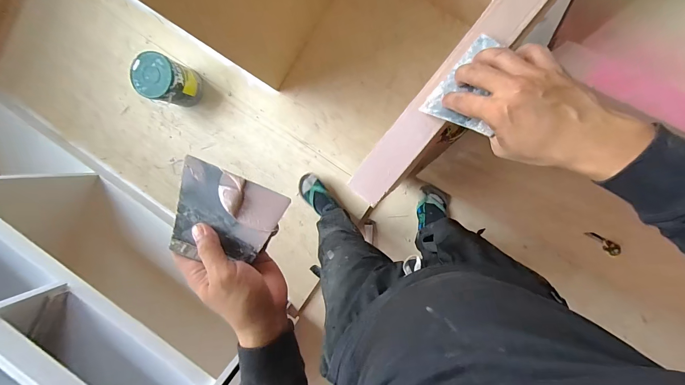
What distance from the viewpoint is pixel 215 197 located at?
0.315 metres

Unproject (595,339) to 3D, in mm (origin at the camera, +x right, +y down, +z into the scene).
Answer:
(213, 124, 260)

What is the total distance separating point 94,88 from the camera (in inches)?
50.38

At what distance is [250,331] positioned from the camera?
0.990 feet

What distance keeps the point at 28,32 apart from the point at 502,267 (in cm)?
183.8

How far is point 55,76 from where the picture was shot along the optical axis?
127.9 cm

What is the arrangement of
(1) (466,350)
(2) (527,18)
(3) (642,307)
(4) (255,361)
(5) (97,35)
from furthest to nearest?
(5) (97,35), (3) (642,307), (2) (527,18), (4) (255,361), (1) (466,350)

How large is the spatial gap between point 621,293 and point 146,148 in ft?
6.174

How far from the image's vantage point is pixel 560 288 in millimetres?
1248

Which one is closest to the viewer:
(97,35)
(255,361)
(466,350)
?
(466,350)

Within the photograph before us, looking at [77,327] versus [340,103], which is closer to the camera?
[77,327]

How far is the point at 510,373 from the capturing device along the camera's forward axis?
225 mm

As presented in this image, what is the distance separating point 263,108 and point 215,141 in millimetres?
278

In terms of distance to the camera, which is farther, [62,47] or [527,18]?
[62,47]

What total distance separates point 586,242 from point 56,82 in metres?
2.157

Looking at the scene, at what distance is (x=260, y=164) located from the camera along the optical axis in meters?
1.412

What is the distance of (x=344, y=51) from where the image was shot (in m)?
1.164

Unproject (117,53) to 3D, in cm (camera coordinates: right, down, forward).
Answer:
(-92.0, -56.9, 126.1)

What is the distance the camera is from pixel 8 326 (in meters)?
0.661

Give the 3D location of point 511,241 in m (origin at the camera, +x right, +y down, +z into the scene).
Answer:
(0.676, 0.197, 1.234)

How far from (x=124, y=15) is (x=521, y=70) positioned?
1.497 metres

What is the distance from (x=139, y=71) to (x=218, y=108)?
0.299m

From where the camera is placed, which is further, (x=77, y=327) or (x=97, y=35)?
(x=97, y=35)
